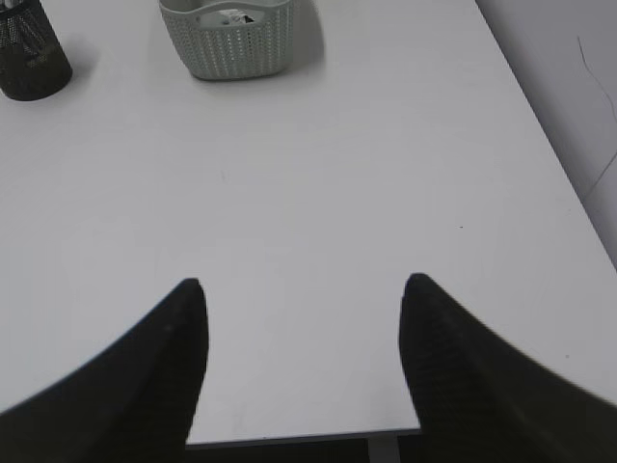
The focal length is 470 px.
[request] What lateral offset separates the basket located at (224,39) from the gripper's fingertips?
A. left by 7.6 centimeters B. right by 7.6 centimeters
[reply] A. left by 7.6 centimeters
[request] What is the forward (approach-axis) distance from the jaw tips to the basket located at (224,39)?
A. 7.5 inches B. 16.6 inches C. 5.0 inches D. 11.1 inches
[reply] B. 16.6 inches
